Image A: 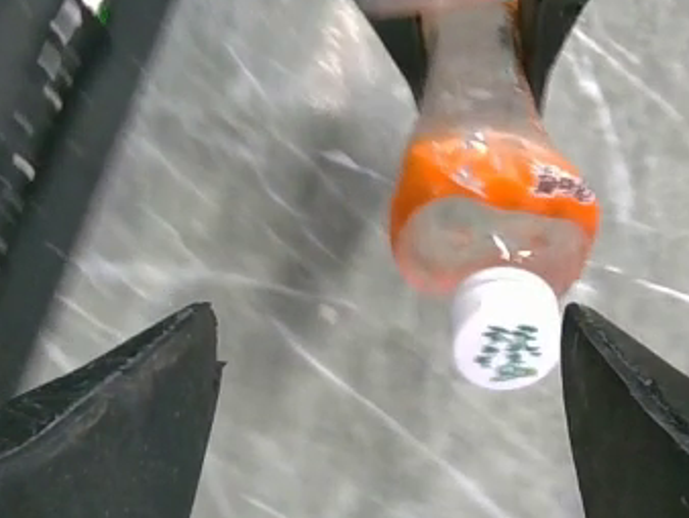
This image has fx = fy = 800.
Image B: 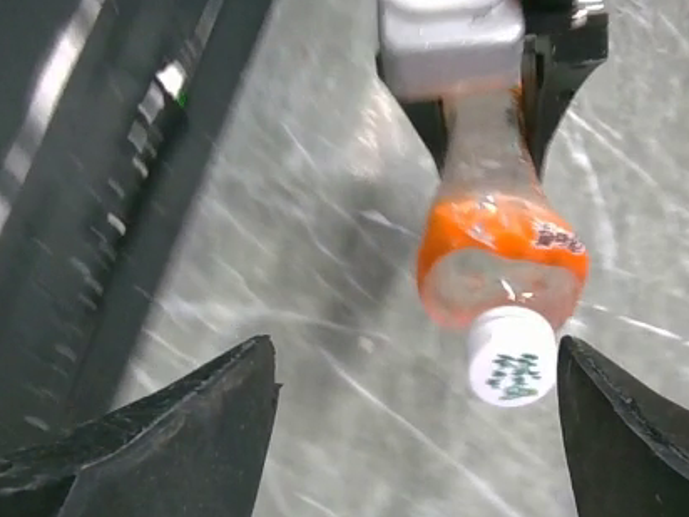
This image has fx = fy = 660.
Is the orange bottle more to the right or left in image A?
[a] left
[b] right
[b] right
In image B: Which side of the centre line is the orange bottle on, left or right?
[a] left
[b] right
[b] right
